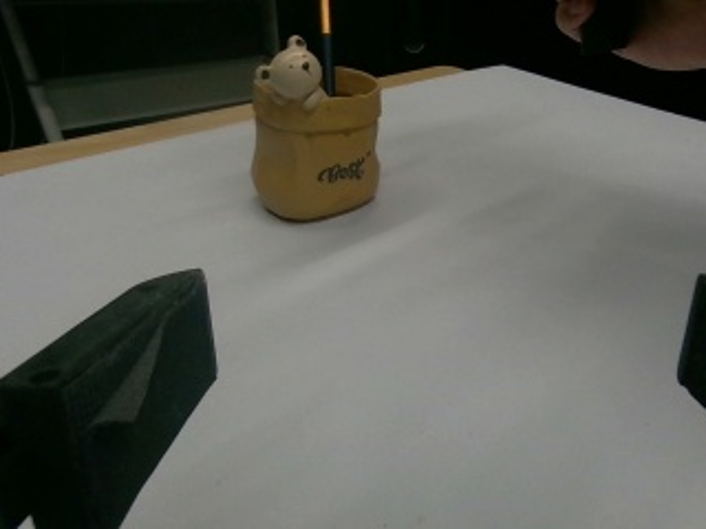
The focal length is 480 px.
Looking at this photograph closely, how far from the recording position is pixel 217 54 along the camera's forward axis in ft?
5.574

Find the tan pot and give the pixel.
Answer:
[318,155]

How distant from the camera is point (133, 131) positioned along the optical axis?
48.3 cm

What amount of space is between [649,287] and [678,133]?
30.3 centimetres

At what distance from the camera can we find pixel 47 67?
1.444m

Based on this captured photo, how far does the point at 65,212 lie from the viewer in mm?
320

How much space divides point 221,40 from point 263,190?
5.265ft

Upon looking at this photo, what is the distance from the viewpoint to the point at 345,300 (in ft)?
0.819

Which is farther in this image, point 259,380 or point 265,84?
point 265,84

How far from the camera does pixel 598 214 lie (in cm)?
32.7

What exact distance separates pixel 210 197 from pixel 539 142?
29.6 centimetres

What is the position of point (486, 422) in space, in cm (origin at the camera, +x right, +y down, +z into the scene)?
(5.4, 6.4, 19.0)

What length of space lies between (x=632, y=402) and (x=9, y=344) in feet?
0.901

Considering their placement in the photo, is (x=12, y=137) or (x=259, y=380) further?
(x=12, y=137)

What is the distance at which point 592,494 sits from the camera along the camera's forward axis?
0.164m

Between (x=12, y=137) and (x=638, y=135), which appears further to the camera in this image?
(x=12, y=137)

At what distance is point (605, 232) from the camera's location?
307mm

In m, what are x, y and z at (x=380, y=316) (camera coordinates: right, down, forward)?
(0.015, 0.026, 0.240)
